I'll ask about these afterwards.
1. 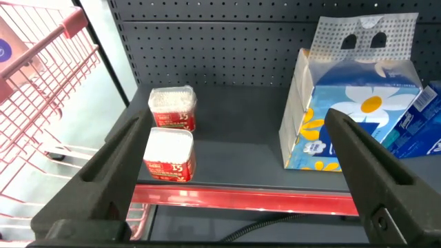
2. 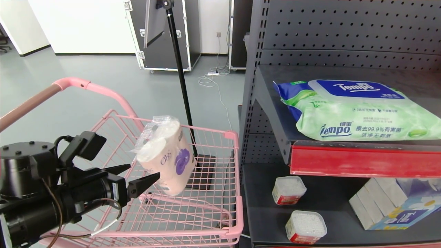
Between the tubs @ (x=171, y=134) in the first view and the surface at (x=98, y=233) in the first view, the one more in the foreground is the surface at (x=98, y=233) in the first view.
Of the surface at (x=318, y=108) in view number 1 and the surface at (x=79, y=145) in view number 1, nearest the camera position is the surface at (x=318, y=108) in view number 1.
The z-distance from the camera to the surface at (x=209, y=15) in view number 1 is 48.0 cm.
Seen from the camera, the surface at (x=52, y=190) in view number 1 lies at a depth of 94.2 cm.
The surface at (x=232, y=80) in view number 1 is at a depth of 59.4 cm.
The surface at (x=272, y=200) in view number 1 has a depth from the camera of 40.7 cm.
